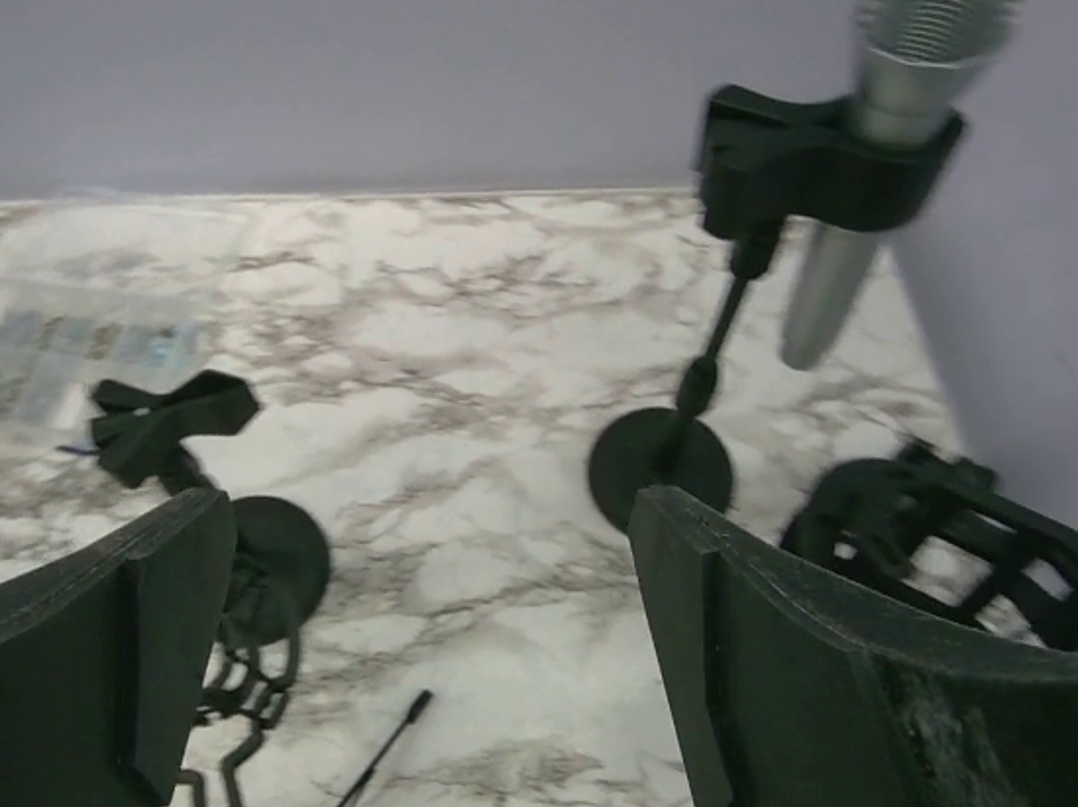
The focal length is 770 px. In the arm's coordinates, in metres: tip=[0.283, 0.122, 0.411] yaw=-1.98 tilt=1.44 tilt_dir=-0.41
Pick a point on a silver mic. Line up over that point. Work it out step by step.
Silver mic: pixel (935, 18)
Going straight down, the gripper lands at: (485, 778)
Offset right in the picture ≈ 0.159 m
Offset up in the picture ≈ 0.171 m
Picture right, in the arm's axes = (cos(yaw), sin(yaw)) = (cos(-1.98), sin(-1.98)) = (-0.398, -0.917)
Picture up, in the arm's axes = (-sin(yaw), cos(yaw)) = (0.917, -0.398)
Move = offset right · picture right + offset up · picture up = 0.159 · (-0.398, -0.917) + 0.171 · (0.917, -0.398) = (0.094, -0.214) m
Target = tip + move = (0.283, 0.122) + (0.094, -0.214) = (0.377, -0.092) m
Length of the move = √(0.094² + (-0.214)²) = 0.234 m
Lined up before the move (within 0.02 m)? 0.234 ≥ 0.02, so no
